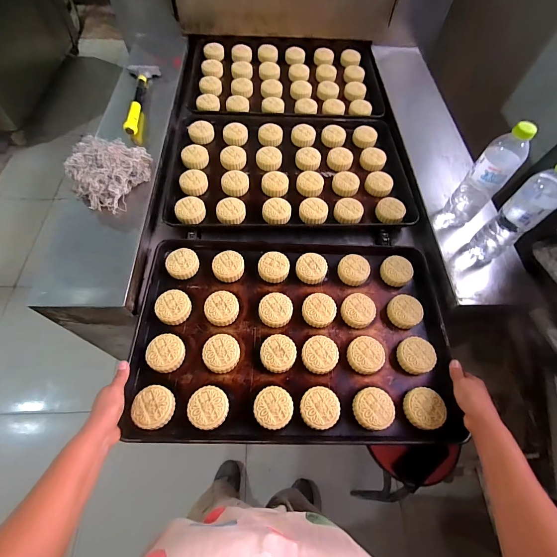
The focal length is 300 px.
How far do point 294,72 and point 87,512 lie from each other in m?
1.538

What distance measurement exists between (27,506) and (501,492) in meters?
0.560

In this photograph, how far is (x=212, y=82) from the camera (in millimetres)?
922

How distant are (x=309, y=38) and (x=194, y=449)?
1.570m

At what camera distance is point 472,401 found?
464 mm

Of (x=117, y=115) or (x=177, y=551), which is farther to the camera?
(x=117, y=115)

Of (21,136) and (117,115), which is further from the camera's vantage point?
(21,136)

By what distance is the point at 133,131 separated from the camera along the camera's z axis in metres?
0.775

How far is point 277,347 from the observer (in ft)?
1.837

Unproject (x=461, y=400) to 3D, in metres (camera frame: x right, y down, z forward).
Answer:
(0.294, 0.196, 0.482)

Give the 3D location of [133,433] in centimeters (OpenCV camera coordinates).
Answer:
(-23.1, 24.8, 47.7)

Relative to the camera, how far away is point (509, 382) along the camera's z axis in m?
0.789

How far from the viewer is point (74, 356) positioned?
5.101 ft

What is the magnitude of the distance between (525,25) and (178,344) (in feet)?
6.044

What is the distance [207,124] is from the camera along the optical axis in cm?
83.9

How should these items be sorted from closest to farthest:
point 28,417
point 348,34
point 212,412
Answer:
point 212,412, point 348,34, point 28,417

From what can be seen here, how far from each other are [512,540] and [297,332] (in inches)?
15.53

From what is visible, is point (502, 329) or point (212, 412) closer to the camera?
point (212, 412)

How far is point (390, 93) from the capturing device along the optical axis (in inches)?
40.94

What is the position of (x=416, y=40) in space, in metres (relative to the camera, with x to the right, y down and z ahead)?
(0.495, -0.854, 1.074)

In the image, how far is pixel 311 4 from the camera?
955mm

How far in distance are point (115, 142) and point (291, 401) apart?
0.689 m

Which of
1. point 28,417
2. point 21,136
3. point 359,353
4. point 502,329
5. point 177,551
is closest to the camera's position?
point 177,551
